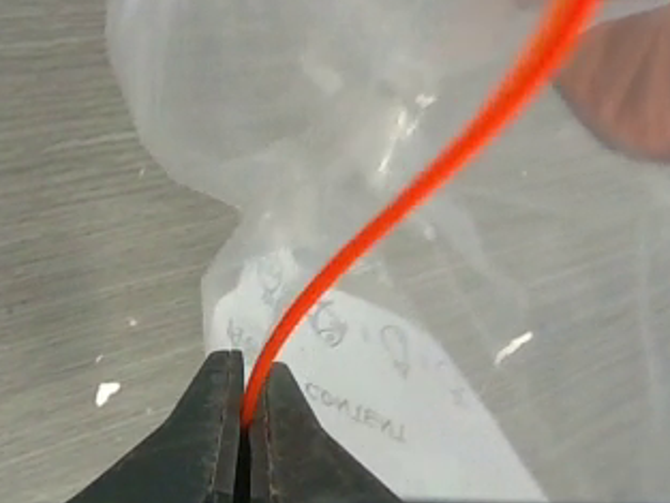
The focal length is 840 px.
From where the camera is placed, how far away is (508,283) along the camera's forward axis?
451mm

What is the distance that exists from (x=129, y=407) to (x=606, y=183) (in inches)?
12.87

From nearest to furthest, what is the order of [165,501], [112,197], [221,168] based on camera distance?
1. [165,501]
2. [112,197]
3. [221,168]

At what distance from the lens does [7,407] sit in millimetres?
274

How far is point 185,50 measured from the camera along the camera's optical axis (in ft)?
1.053

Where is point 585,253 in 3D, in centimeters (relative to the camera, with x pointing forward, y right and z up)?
(49.7, 14.2, -0.2)

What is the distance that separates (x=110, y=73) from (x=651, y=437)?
16.48 inches

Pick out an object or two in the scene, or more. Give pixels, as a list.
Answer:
- thin red-orange zipper strip (431, 174)

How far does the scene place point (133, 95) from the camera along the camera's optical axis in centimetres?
30.5

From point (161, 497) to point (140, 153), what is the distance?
0.240m

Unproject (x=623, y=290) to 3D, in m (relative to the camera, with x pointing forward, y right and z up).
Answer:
(0.524, 0.173, -0.024)

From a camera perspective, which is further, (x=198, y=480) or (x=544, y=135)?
(x=544, y=135)

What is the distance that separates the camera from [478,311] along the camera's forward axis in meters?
0.435

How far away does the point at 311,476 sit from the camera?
90 millimetres

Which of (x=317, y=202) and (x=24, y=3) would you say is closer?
(x=24, y=3)

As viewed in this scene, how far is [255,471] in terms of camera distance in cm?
9.4

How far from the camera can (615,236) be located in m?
0.517

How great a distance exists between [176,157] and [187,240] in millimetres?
32
